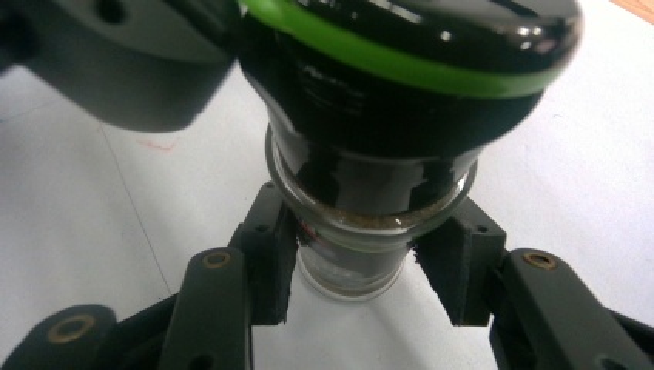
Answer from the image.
Prompt: Estimate the camera's range to the white table @ (93, 232).
A: 50mm B: 140mm C: 84mm
Response: B

Prompt: I want to know how far the surface at (554, 87) is from the camera.
A: 112mm B: 177mm
Response: B

Prompt: The surface at (423, 289) and the surface at (225, 324): which of them is farther from the lens?
A: the surface at (225, 324) B: the surface at (423, 289)
Response: B

Prompt: Tell me the distance between the camera and the surface at (639, 244).
A: 137mm B: 87mm
Response: A

Prompt: 200mm — is the surface at (429, 322) closer than that to the camera?
A: Yes B: No
Response: A

Prompt: Measure how much further back the surface at (241, 148) is relative to the surface at (429, 199).
A: 70mm B: 99mm C: 139mm D: 50mm
Response: B

Prompt: What is the distance between the surface at (554, 87) and the white table @ (93, 232), measured point to point?
A: 447mm B: 122mm C: 234mm
Response: C

